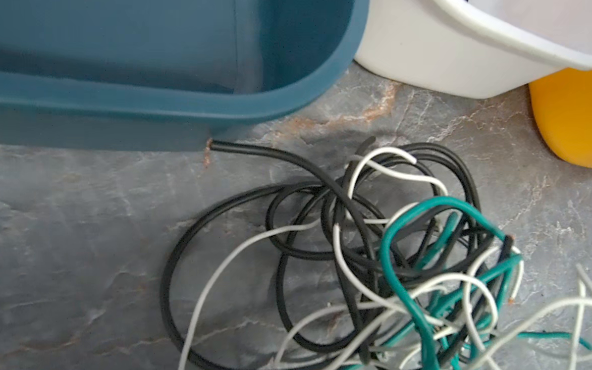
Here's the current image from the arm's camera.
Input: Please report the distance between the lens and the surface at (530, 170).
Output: 24.0 cm
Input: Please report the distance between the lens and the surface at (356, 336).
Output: 12.9 cm
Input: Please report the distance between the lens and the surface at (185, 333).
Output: 12.7 cm
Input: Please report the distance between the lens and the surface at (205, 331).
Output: 13.0 cm
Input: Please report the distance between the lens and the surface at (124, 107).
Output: 7.1 cm
